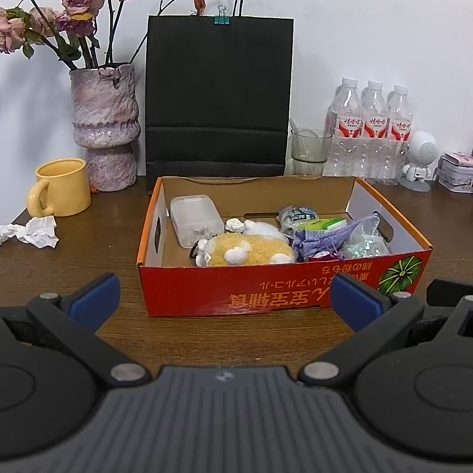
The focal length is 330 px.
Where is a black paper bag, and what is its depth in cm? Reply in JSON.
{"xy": [218, 82], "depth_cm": 54.8}
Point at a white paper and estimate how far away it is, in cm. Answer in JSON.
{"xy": [39, 232], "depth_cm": 45.0}
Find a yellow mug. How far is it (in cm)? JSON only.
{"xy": [61, 190], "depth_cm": 50.7}
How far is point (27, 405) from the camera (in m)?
0.04
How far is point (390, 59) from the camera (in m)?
0.63
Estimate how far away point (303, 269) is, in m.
0.32
